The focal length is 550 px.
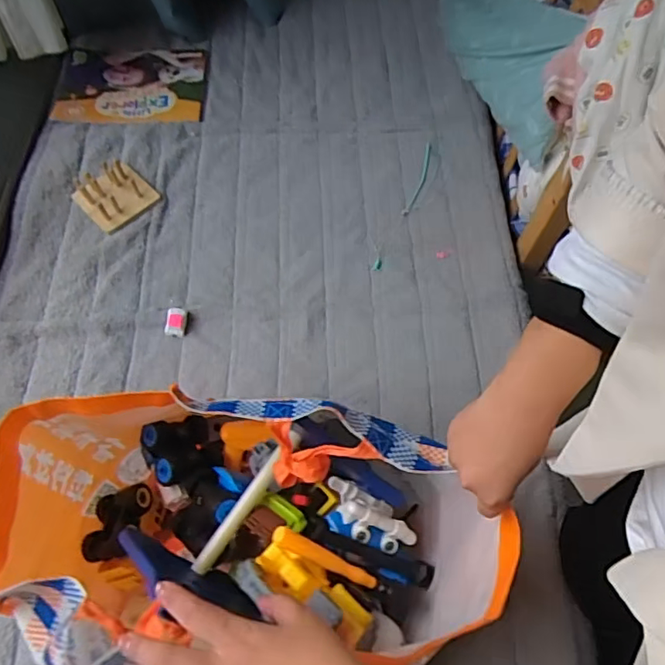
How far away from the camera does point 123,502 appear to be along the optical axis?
65.4 centimetres

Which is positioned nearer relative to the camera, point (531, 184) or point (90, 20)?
point (531, 184)

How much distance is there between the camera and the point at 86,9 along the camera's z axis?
3.373 feet

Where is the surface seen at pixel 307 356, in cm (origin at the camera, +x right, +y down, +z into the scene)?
(-3.8, 3.6, 83.1)

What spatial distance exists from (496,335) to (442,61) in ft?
1.80

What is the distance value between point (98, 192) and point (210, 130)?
0.779 ft

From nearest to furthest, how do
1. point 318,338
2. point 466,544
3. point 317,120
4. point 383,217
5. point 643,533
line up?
point 643,533 < point 466,544 < point 318,338 < point 383,217 < point 317,120

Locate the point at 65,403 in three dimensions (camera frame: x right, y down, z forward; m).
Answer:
(-0.254, 0.067, 0.521)

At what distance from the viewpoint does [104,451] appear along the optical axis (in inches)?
25.93

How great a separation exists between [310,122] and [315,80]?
0.11m

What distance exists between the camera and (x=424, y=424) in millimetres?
799

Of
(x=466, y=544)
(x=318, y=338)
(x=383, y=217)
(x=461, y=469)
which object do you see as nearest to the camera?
(x=461, y=469)

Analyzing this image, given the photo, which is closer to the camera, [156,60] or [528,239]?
[528,239]

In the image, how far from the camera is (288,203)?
0.96 m

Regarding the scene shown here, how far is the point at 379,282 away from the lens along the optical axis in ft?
2.91

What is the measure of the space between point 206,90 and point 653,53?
2.575ft

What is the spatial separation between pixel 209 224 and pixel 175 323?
20.5 centimetres

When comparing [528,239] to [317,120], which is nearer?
[528,239]

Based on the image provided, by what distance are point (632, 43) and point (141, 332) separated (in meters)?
0.71

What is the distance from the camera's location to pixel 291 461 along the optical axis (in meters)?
0.53

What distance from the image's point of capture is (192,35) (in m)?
1.09

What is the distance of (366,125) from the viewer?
40.79 inches

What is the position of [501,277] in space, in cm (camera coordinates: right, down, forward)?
(27.2, -8.9, 88.2)
